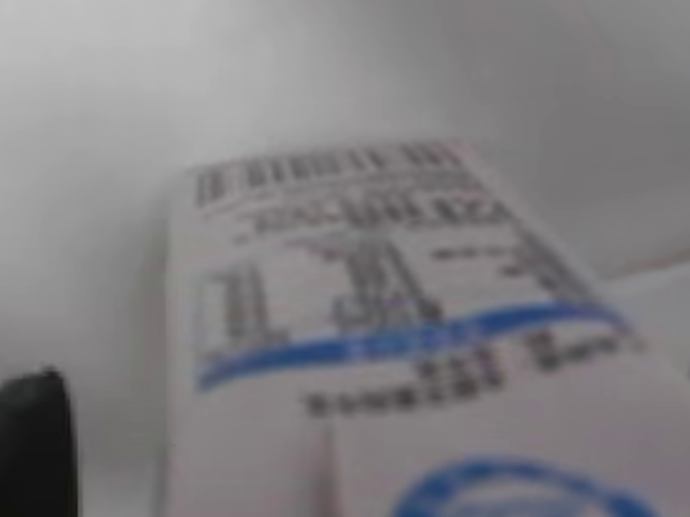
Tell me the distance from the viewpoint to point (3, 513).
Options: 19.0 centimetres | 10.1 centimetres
10.1 centimetres
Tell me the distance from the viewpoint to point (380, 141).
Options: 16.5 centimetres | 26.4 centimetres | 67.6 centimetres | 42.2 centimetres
16.5 centimetres
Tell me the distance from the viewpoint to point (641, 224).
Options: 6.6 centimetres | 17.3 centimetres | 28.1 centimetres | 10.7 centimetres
17.3 centimetres
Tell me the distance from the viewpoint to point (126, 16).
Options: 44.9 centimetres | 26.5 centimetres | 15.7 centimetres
15.7 centimetres
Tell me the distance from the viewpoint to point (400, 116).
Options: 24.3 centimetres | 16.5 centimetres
16.5 centimetres
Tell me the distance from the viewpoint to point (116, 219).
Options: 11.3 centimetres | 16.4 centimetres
16.4 centimetres
